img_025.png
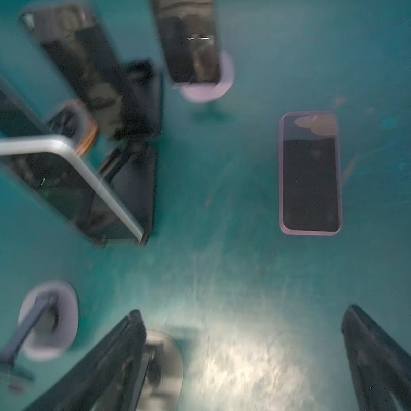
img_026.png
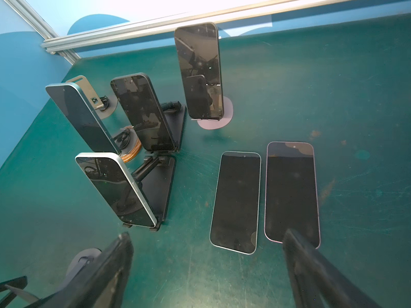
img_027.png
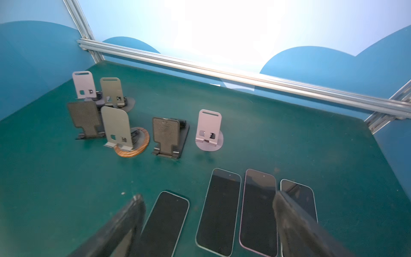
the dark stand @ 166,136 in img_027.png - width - 0.093 m
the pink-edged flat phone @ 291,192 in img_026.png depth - 0.269 m
